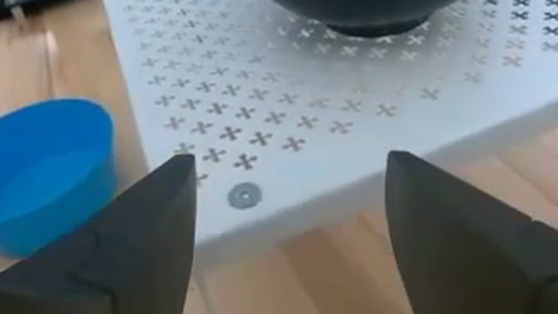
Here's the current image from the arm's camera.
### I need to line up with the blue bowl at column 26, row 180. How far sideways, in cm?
Left: 17.2 centimetres.

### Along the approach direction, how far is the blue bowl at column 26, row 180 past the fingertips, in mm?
About 253 millimetres.

